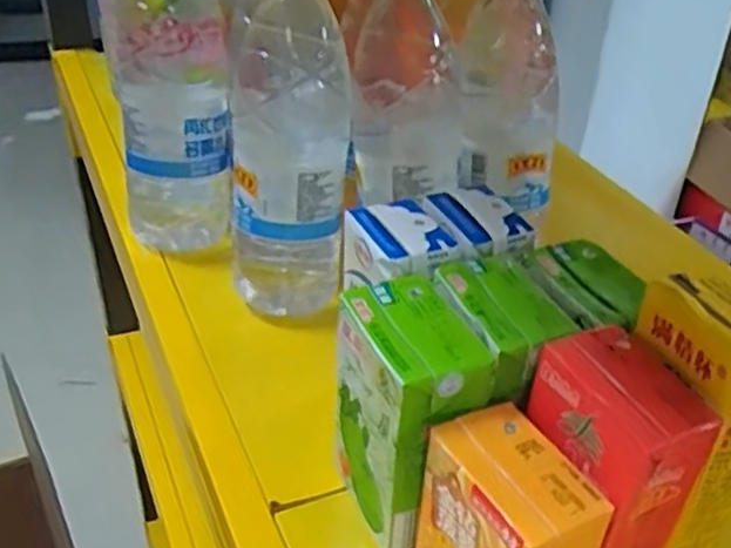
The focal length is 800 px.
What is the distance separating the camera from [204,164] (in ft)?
1.741

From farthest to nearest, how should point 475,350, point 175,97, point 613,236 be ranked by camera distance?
1. point 613,236
2. point 175,97
3. point 475,350

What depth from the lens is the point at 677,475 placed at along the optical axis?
29.1 centimetres

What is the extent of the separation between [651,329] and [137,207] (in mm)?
354

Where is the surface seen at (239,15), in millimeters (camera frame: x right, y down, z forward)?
(-74, -155, 503)

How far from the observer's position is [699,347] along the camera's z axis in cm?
29.6

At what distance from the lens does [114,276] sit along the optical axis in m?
1.082

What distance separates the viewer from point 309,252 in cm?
48.5

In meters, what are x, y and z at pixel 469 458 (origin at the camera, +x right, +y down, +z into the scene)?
(0.039, 0.070, 0.295)

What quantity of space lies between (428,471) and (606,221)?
382mm

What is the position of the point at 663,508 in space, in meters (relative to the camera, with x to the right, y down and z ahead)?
(0.119, 0.094, 0.304)

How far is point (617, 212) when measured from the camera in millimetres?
633

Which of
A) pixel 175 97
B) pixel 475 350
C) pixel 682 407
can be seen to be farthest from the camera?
pixel 175 97

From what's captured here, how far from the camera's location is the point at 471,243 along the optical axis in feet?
1.246

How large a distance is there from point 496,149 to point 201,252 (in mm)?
210

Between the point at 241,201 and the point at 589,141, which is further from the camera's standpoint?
the point at 589,141

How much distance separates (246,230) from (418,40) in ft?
0.495

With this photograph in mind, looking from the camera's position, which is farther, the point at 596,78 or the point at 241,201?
the point at 596,78

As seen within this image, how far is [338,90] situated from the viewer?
47.8 centimetres

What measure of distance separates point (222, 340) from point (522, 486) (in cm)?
27.7

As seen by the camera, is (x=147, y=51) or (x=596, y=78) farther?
(x=596, y=78)

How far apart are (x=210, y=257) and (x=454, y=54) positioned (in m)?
0.211

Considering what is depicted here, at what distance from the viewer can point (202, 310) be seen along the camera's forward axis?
20.90 inches
